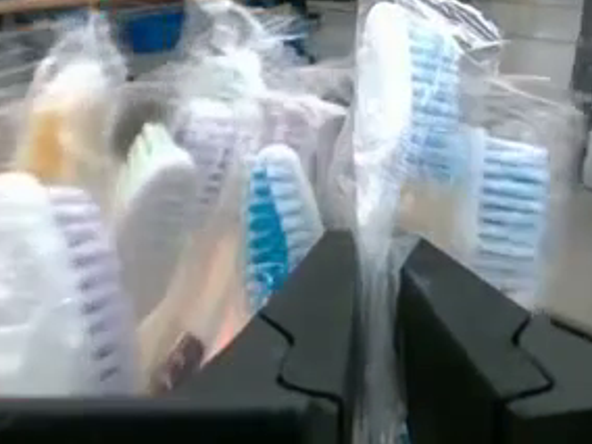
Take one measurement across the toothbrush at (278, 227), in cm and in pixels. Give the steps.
Physical span ≈ 1.2 cm
Edge pixels: (247, 227), (322, 227)
Span in the image = 322 - 247 = 75 px
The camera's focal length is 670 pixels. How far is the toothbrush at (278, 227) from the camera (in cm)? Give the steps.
Depth = focal length · physical span / span in the image = 670 · 1.2 / 75 = 10.7 cm
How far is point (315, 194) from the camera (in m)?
0.112
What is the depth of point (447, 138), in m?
0.114
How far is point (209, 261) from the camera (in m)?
0.117
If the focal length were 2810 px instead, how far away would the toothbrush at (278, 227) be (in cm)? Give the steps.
Depth = focal length · physical span / span in the image = 2810 · 1.2 / 75 = 45.0 cm
